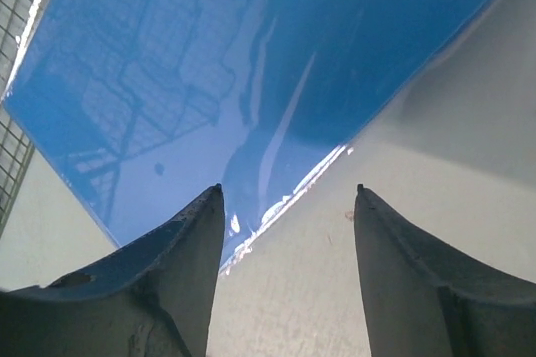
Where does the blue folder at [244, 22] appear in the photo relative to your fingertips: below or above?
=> Above
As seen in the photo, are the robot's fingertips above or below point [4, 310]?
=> Above
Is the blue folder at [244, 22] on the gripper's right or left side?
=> Left
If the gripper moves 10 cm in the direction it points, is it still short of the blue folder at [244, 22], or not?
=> No
